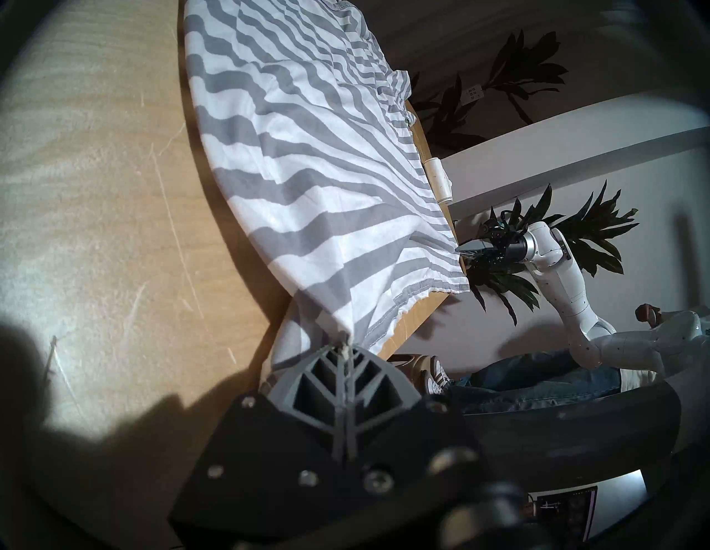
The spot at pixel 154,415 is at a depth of 7 cm.
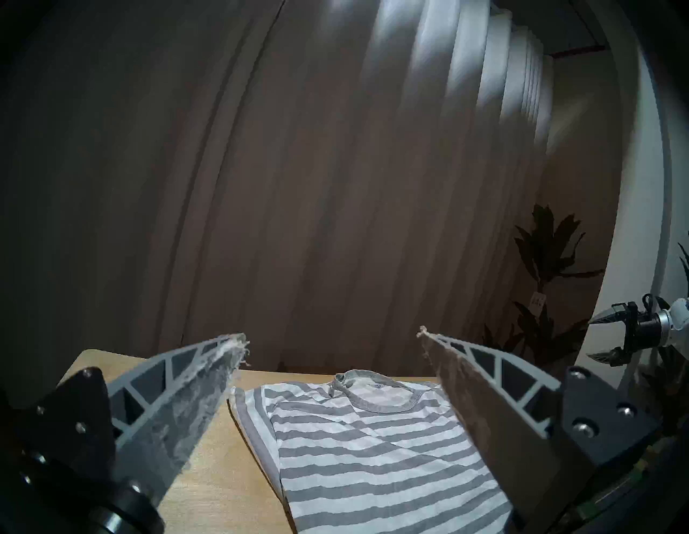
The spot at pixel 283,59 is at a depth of 87 cm.
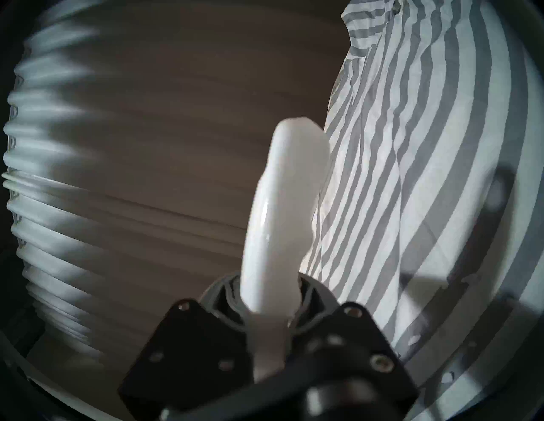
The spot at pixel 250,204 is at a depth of 104 cm.
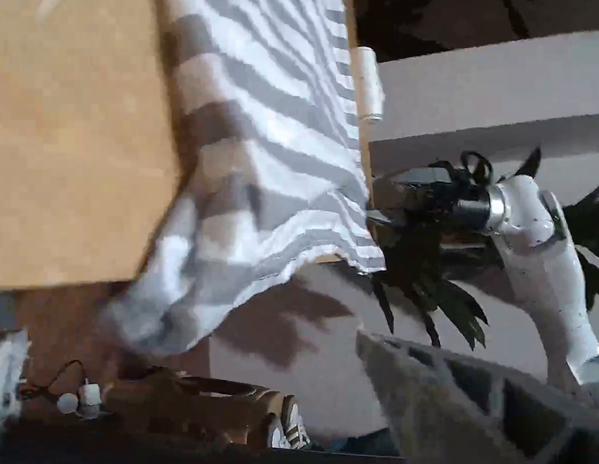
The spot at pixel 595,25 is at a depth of 163 cm.
